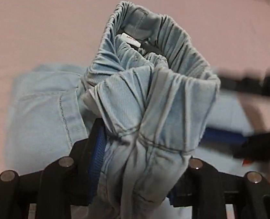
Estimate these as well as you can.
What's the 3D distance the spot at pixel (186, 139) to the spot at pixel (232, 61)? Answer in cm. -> 32.0 centimeters.
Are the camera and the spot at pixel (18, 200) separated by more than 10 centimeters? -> No.
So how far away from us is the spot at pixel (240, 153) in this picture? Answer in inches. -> 7.0 inches.
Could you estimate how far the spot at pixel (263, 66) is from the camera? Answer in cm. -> 35.1 centimeters.
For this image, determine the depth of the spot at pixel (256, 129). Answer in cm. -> 25.8 centimeters.
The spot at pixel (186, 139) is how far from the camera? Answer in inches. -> 3.1 inches.
